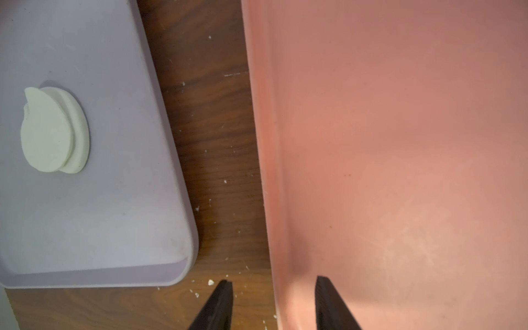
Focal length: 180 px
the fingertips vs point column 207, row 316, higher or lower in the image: Higher
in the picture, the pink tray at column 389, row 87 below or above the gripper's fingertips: Above
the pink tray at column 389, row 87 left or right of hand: Right
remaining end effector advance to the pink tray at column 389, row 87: 1.2 inches
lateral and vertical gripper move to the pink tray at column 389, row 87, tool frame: 2.3 inches right / 3.2 inches up
